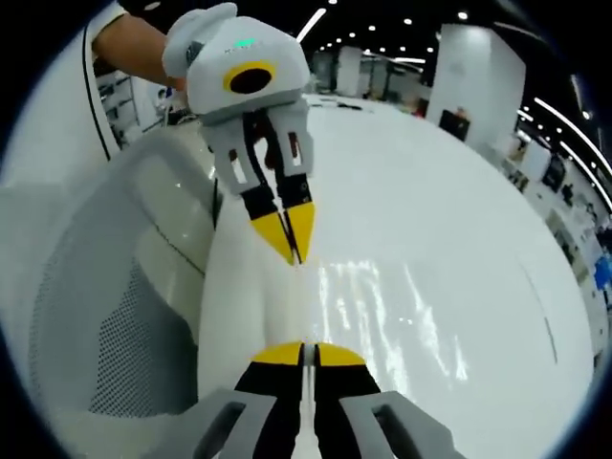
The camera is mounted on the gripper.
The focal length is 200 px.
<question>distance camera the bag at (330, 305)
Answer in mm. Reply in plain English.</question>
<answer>About 202 millimetres from the camera.</answer>
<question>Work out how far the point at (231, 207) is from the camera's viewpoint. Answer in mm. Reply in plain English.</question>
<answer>About 298 millimetres.</answer>
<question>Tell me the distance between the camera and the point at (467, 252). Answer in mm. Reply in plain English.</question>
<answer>Approximately 260 millimetres.</answer>
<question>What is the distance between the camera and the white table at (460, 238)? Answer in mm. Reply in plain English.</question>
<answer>Maybe 281 millimetres.</answer>
